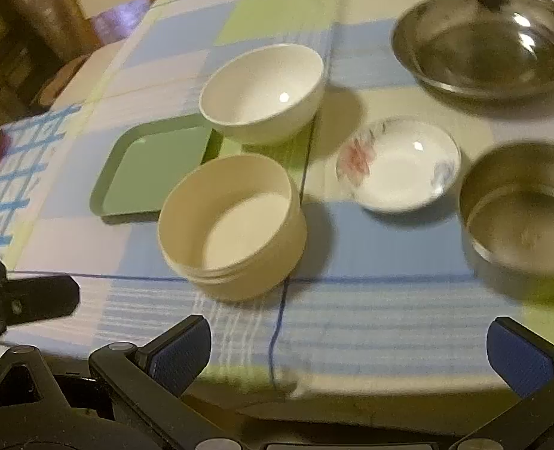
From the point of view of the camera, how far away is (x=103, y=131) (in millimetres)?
578

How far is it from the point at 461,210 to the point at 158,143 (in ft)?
1.20

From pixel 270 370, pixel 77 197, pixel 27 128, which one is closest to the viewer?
pixel 270 370

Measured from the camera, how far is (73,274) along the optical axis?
43.5 centimetres

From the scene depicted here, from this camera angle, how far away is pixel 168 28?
0.71m

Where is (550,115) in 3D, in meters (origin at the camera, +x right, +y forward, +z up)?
(0.251, 0.350, 0.102)

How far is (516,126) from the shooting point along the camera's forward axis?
0.36 metres

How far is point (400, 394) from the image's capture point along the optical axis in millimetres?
269

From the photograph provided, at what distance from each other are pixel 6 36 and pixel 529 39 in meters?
2.50

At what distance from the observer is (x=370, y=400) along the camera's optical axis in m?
0.28

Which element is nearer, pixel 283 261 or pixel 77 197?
pixel 283 261

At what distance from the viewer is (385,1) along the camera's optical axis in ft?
1.81

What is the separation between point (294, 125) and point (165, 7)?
565mm

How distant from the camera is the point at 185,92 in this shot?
1.853 feet

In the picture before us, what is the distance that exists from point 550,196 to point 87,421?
0.34m

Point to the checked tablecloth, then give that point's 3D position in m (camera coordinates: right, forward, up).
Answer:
(380, 242), at (0.079, 0.338, -0.014)

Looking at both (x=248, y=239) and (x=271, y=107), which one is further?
(x=271, y=107)

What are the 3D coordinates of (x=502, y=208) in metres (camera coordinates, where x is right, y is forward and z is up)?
(0.171, 0.310, 0.012)
